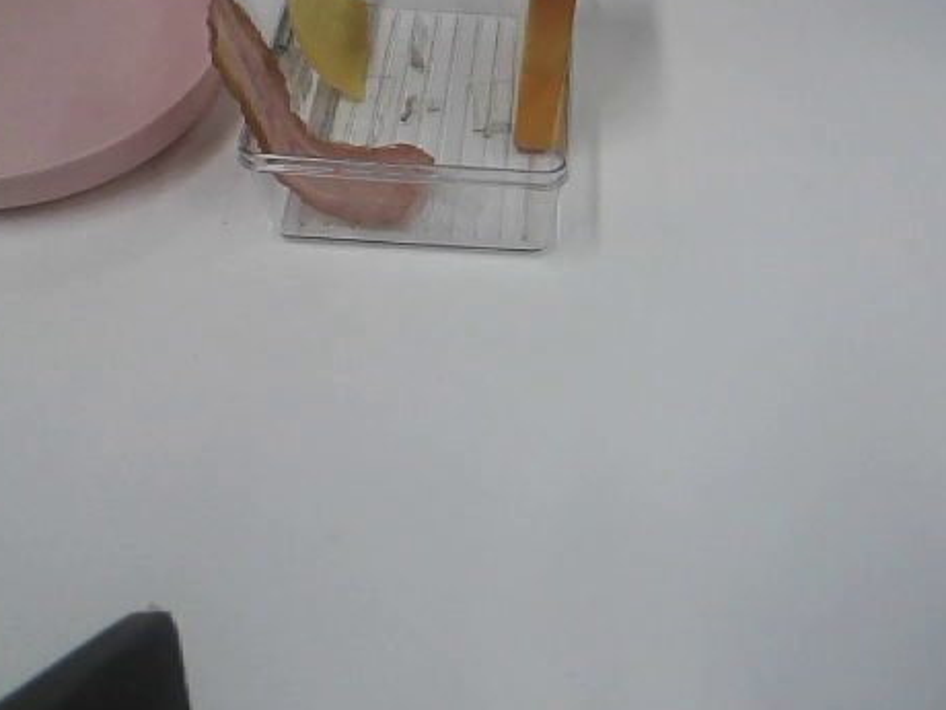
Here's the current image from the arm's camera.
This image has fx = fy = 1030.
| estimated depth of the bacon strip (centimeters) | 41.1 |
| TCP lateral offset to the bacon strip (centimeters; use signs: + is left) | 11.9 |
